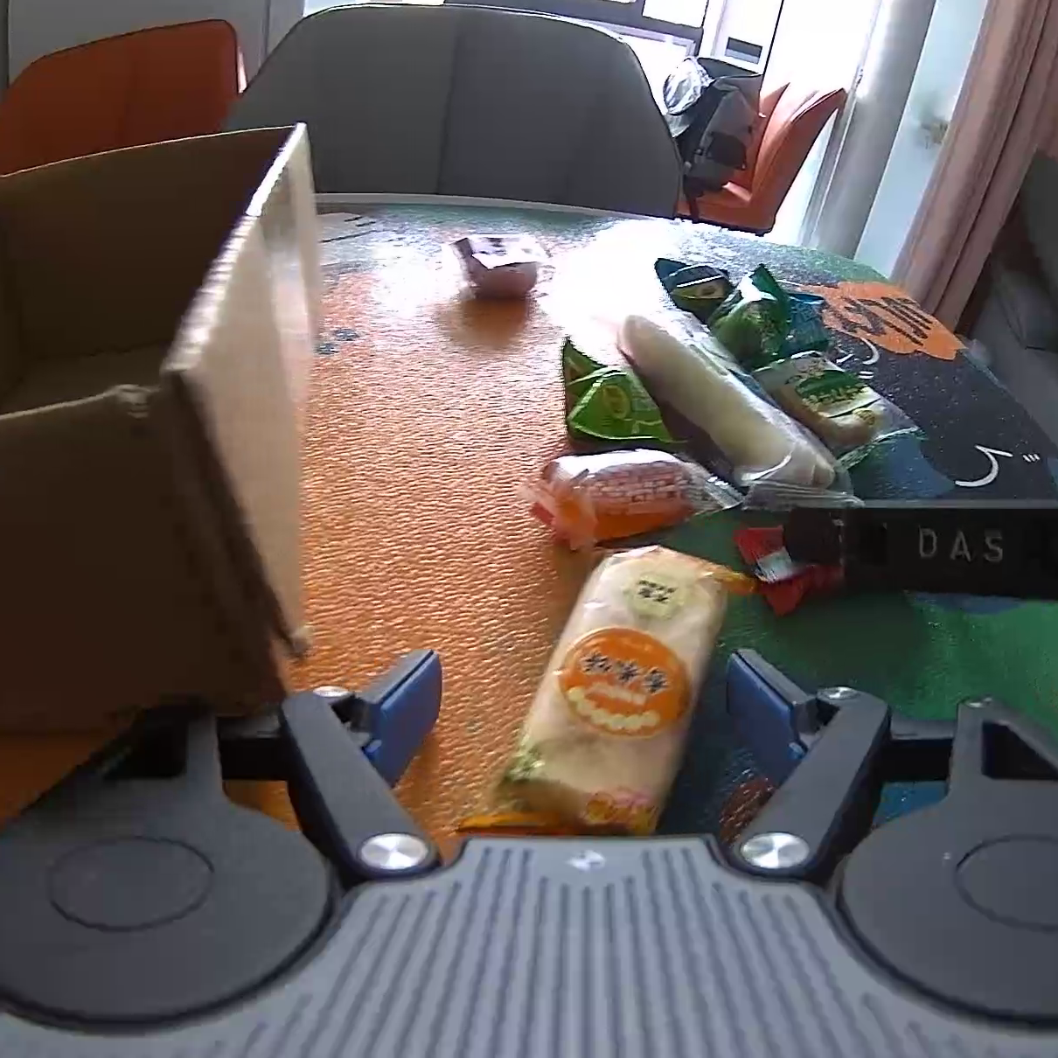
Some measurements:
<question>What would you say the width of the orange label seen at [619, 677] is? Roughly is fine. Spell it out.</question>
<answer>twenty-seven millimetres</answer>
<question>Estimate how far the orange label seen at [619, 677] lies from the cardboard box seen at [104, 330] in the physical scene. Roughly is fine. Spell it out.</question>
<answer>two hundred sixty millimetres</answer>
